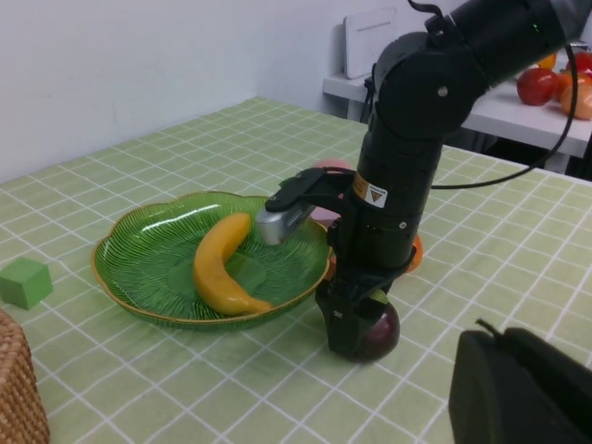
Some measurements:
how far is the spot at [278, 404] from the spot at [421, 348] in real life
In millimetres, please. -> 156 millimeters
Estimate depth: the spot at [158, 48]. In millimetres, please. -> 909 millimeters
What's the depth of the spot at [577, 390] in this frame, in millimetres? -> 93 millimeters
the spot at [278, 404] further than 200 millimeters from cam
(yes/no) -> yes
